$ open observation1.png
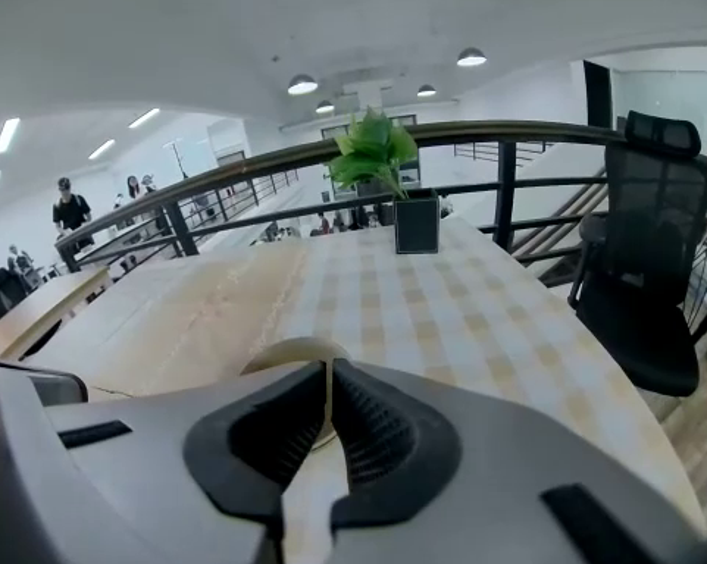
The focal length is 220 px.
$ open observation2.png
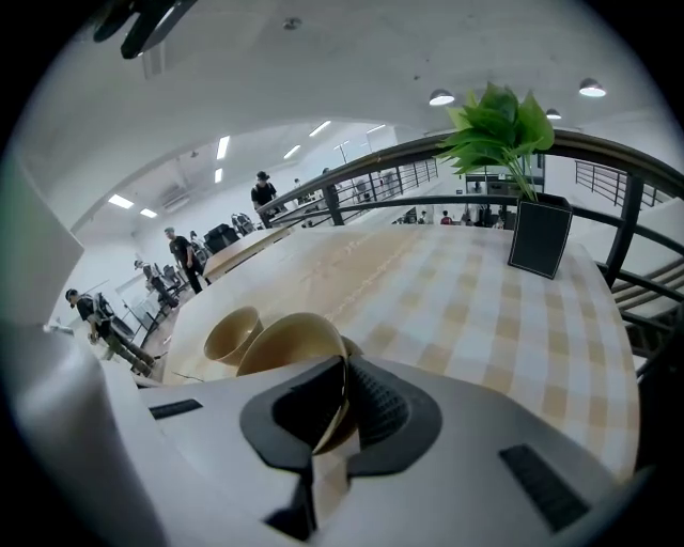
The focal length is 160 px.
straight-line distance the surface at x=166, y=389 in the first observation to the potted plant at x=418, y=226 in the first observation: 501 millimetres.
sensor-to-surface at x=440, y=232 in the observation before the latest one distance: 531 millimetres.
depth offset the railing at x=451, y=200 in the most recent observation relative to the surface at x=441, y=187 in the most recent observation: -4346 millimetres.
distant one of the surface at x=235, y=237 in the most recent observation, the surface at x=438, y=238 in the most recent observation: The surface at x=235, y=237 in the most recent observation.
